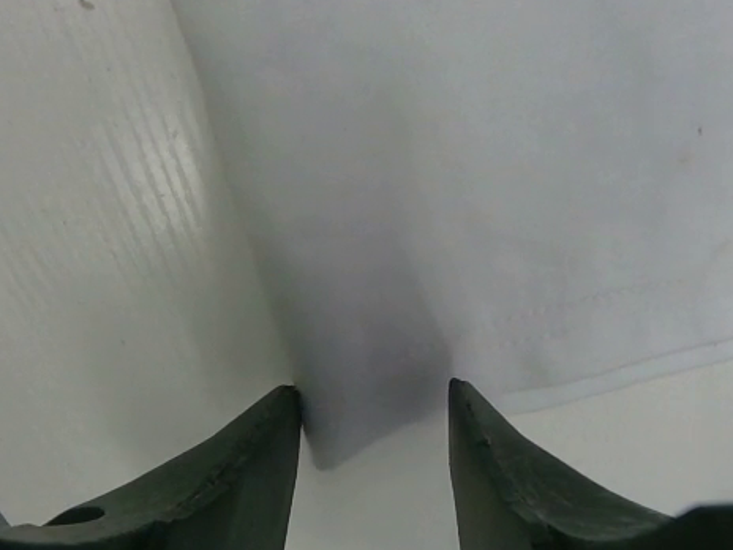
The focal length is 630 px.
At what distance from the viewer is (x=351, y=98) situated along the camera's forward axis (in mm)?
131

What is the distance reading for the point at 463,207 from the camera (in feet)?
0.47

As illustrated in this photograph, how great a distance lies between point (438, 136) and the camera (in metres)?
0.14

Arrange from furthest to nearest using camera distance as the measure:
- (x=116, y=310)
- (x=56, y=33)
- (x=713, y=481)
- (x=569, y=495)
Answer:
(x=713, y=481) → (x=116, y=310) → (x=56, y=33) → (x=569, y=495)

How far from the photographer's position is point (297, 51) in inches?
5.00

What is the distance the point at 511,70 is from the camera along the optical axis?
0.13 metres

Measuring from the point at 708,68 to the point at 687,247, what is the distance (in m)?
0.04

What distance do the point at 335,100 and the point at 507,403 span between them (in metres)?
0.09

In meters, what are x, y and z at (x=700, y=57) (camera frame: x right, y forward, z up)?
(0.072, 0.133, 0.047)

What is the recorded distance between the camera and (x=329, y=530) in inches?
6.87

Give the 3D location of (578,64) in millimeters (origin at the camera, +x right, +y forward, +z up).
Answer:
(45, 132, 44)

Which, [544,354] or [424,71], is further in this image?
[544,354]

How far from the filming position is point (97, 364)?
14.9 cm

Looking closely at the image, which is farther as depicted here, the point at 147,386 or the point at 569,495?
the point at 147,386

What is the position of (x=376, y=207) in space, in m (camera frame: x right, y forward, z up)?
(0.002, 0.140, 0.015)

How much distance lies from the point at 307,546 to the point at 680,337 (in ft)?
0.39

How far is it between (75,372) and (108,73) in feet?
0.23

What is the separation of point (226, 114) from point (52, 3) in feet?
0.12

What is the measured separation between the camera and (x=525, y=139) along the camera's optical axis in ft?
0.45

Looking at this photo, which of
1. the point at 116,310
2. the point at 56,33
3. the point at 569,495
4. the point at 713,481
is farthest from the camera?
the point at 713,481

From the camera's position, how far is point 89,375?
0.492 feet

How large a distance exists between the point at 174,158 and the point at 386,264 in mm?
51
